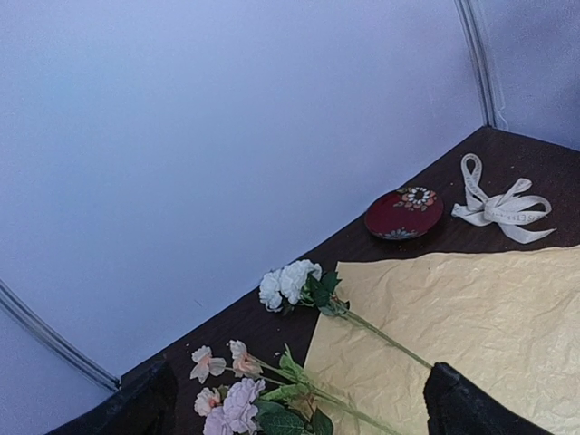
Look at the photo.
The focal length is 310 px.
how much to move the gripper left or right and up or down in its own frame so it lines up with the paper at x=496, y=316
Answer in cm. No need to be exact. 26 cm to the right, then 16 cm down
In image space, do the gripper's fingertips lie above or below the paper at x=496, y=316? below
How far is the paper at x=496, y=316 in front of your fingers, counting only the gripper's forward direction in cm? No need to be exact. 19 cm
